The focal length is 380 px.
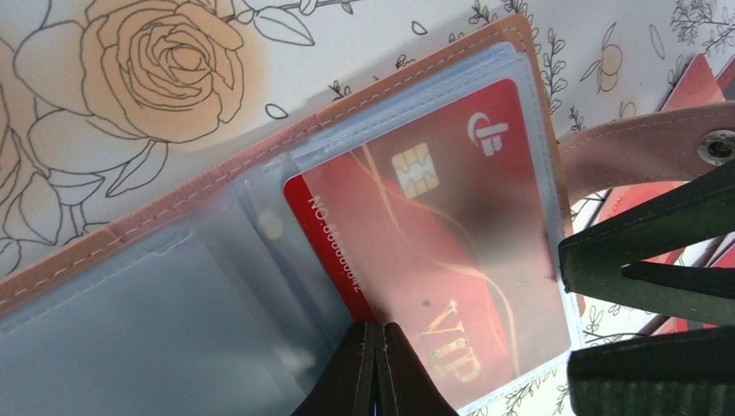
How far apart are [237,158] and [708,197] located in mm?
98

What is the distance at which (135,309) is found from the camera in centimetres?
6.2

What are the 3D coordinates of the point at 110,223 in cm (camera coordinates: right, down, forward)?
(-4.8, 0.3, 6.9)

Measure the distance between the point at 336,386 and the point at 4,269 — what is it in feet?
0.199

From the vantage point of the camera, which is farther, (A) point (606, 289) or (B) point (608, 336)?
(B) point (608, 336)

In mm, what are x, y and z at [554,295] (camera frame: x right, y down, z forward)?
(52, 25, 105)

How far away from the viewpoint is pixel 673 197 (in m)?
0.084

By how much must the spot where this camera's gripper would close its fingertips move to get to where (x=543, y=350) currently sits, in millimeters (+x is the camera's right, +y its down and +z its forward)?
(51, 9, 16)

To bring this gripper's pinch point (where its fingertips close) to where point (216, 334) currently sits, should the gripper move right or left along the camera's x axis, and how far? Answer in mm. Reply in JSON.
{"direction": "left", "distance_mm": 30}

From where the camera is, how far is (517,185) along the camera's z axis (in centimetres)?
9.1

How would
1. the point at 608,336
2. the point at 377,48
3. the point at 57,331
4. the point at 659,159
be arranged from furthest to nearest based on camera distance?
the point at 608,336, the point at 659,159, the point at 377,48, the point at 57,331

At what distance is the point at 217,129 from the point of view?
0.238 feet

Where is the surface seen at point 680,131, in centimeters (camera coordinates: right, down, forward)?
(8.2, -2.0, 9.8)

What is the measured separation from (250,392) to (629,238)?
0.092 m

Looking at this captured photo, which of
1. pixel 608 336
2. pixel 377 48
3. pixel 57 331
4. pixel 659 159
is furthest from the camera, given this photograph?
pixel 608 336

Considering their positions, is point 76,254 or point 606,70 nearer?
point 76,254

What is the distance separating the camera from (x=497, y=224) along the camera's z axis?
9.3 centimetres

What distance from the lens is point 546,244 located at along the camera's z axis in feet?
0.326

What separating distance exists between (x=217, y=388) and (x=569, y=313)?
0.314ft

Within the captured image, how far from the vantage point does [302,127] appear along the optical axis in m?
0.078

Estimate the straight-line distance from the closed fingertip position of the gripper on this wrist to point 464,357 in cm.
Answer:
2.7

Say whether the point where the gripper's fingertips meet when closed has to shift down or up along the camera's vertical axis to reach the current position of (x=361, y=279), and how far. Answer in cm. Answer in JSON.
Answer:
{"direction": "up", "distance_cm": 1.8}

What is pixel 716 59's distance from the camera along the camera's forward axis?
0.134 meters

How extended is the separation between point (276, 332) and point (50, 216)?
0.150 ft

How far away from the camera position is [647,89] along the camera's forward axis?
12.3cm

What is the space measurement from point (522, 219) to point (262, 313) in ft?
0.216

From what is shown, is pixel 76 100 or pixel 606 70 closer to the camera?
pixel 76 100
